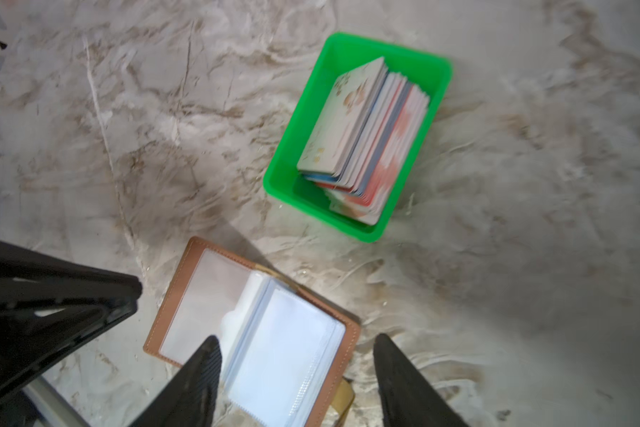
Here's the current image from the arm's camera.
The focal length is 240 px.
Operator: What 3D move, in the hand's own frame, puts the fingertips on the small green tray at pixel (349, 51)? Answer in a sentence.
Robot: Move the gripper 1.7 inches right, 4.3 inches up and 6.4 inches forward.
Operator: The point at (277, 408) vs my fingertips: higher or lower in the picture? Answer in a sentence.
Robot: In the picture, the point at (277, 408) appears lower than the fingertips.
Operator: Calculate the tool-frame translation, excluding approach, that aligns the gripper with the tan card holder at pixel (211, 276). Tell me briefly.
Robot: The gripper should go 2.9 inches left and 2.1 inches down.
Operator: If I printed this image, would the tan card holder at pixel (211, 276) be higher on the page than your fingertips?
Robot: Yes.
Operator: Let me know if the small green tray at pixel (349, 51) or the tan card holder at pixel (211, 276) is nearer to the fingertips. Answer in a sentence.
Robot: Checking the small green tray against the tan card holder, the one nearer my gripper is the tan card holder.
